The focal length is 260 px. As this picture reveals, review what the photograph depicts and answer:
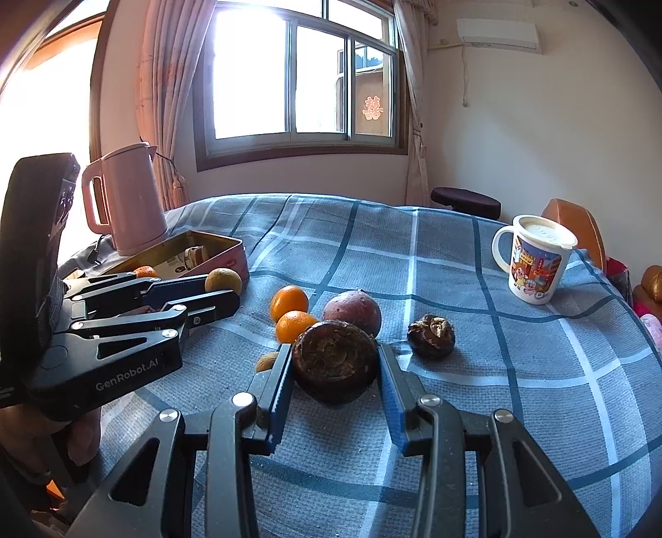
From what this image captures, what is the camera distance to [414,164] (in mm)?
2109

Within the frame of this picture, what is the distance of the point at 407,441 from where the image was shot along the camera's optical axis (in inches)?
2.44

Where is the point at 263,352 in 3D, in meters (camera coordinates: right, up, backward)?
(-0.062, -0.059, -0.213)

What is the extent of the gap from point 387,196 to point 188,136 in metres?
1.703

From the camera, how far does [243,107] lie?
111.7cm

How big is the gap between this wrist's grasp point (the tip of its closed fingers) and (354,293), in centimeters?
8.1

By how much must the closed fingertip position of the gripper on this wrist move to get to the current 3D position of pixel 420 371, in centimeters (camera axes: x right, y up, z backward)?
(6.9, -3.3, -5.9)

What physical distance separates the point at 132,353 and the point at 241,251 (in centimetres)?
24.0

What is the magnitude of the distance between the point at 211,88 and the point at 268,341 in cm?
135.0

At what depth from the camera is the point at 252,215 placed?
0.448 m

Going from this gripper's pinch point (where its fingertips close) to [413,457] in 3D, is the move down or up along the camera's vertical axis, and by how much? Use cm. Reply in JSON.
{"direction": "down", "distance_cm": 7.1}

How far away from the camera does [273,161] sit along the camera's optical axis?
4.301 ft

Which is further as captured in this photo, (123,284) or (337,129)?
(337,129)

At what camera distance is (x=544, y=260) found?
22.6 centimetres

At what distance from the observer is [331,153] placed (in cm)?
155.9

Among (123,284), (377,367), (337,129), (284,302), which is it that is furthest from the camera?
(337,129)

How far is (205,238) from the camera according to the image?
34.9 cm

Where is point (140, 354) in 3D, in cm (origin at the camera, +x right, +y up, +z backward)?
(-7.7, -2.8, -7.7)

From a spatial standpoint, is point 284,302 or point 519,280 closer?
point 284,302

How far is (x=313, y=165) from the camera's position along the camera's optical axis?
4.949ft

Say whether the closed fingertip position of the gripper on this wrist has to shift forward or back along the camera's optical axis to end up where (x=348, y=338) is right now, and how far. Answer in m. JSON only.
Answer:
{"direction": "back", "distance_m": 0.020}

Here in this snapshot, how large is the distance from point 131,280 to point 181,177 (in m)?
1.054

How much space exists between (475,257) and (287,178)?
1.328 m

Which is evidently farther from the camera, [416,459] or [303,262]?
[303,262]

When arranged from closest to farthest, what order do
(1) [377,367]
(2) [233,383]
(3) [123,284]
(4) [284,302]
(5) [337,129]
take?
(1) [377,367]
(3) [123,284]
(2) [233,383]
(4) [284,302]
(5) [337,129]

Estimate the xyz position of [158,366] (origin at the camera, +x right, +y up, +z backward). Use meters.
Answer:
(-0.074, -0.034, -0.084)

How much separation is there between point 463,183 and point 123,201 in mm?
2534
